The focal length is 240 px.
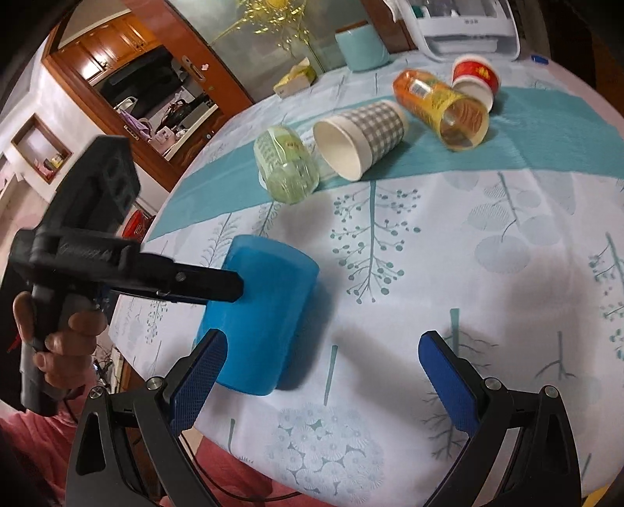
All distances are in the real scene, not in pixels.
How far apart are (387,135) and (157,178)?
1912 millimetres

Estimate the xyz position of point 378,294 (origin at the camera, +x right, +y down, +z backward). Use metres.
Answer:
(0.047, 0.023, -0.186)

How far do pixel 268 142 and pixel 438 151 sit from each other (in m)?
0.209

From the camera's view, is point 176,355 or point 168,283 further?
point 176,355

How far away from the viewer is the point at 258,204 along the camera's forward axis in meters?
0.330

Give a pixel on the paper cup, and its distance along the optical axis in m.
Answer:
(359, 136), 0.211 m

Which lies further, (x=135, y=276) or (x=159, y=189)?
(x=159, y=189)

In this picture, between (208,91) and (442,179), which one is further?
(208,91)

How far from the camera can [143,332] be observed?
33.7cm

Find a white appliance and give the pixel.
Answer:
[468,27]

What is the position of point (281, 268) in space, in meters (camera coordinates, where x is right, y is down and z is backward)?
(-0.026, 0.002, -0.158)

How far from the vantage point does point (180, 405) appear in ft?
0.207

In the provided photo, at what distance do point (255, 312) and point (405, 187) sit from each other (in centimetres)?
18.5

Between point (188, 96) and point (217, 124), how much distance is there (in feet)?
3.604

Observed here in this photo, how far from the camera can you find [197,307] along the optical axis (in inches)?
11.23

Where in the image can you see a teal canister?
[360,45]

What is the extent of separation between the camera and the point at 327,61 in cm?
65.0

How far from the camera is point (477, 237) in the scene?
16.6 centimetres

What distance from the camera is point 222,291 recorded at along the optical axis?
0.450 feet

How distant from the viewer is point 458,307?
15.1cm
